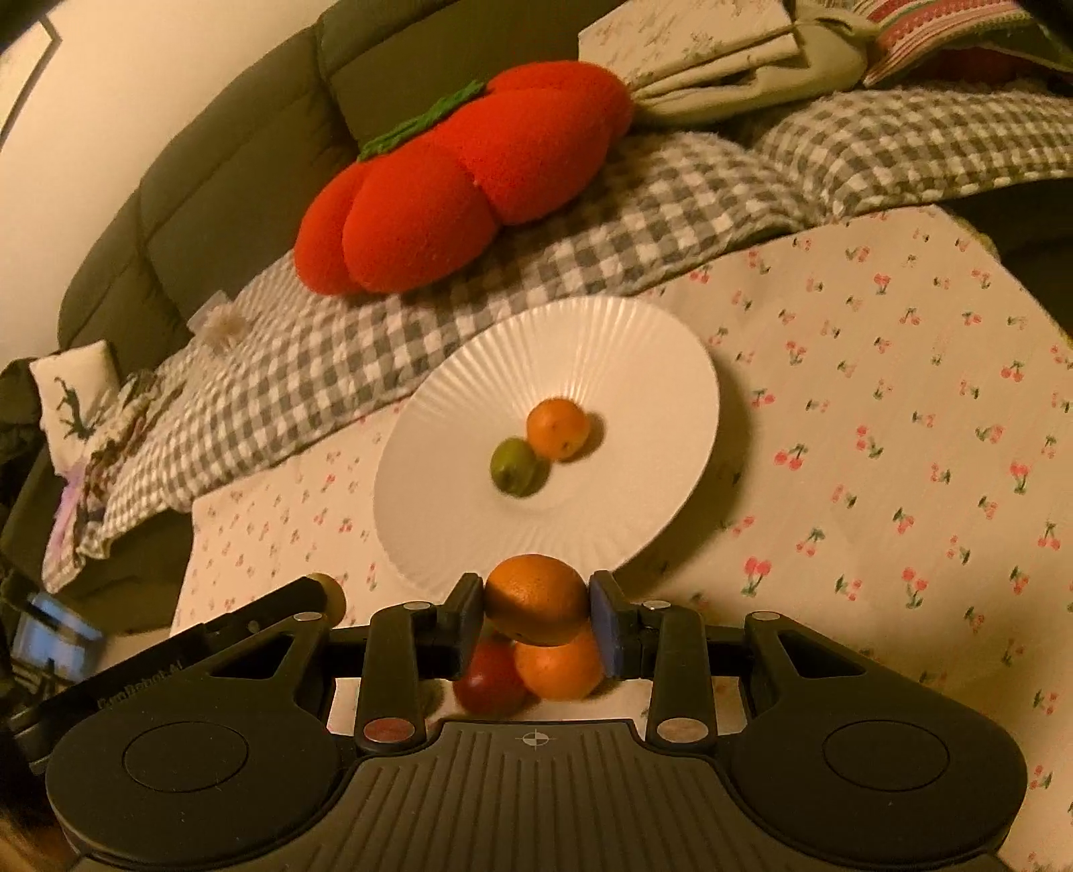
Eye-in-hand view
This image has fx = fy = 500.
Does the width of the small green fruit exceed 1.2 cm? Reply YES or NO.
YES

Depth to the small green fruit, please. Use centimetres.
28.2 cm

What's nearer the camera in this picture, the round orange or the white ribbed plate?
The round orange

